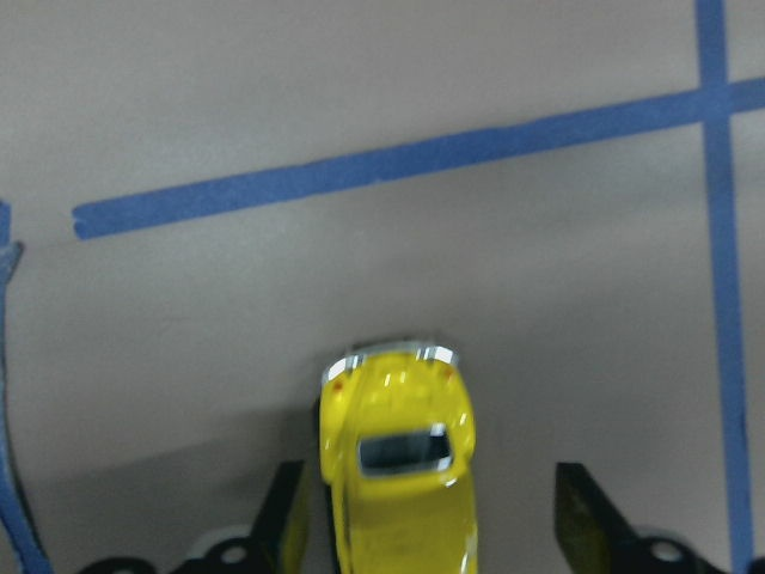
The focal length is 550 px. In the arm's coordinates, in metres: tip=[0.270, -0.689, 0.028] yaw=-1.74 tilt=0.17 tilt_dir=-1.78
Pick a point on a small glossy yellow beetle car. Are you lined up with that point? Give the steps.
Small glossy yellow beetle car: pixel (397, 427)
Where the gripper would land: (425, 481)
Offset right in the image ≈ -0.008 m
Offset up in the image ≈ 0.015 m
Image right, in the arm's axes = (cos(yaw), sin(yaw)) = (cos(-1.74), sin(-1.74)) = (-0.168, -0.986)
Image up, in the arm's axes = (-sin(yaw), cos(yaw)) = (0.986, -0.168)
Move = offset right × image right + offset up × image up = -0.008 × (-0.168, -0.986) + 0.015 × (0.986, -0.168) = (0.016, 0.005) m
Target = tip + move = (0.270, -0.689) + (0.016, 0.005) = (0.286, -0.684) m
Length of the move = √(0.016² + 0.005²) = 0.017 m
Lined up (within 0.02 m)? 0.017 < 0.02, so yes
